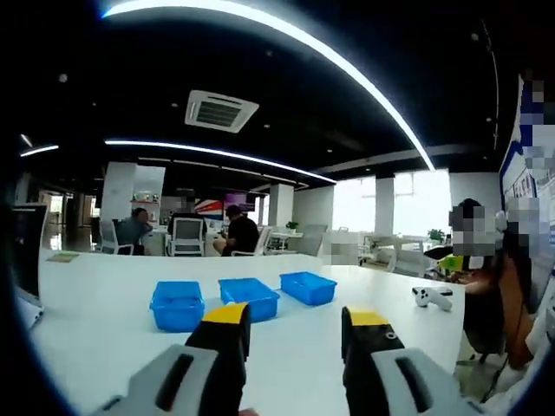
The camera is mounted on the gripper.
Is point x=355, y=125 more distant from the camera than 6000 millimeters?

No.

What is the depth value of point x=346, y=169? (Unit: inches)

Somewhere near 188.7 inches.

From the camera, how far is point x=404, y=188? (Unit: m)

Around 4.217 meters.

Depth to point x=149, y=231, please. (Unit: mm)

2329 millimeters, roughly.

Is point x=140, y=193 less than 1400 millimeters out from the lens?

No.

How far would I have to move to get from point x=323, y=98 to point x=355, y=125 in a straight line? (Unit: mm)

939 millimeters or so.

